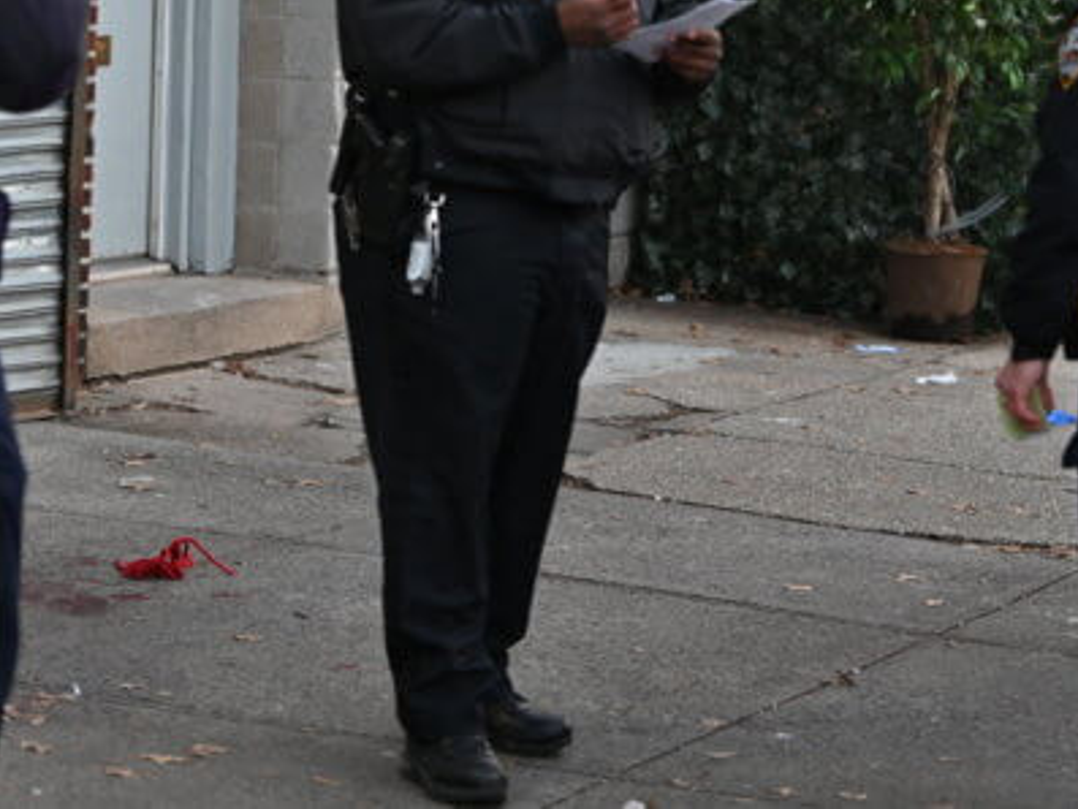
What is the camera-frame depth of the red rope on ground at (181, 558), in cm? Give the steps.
Edges: (118, 575), (229, 564)
True size across the view ≈ 25.9 cm
Size in the image = √((229 - 118)² + (575 - 564)²) = 112 px
Focal length ≈ 3070 px
Distance = focal length · true size / size in the image = 3070 · 25.9 / 112 = 709.9 cm
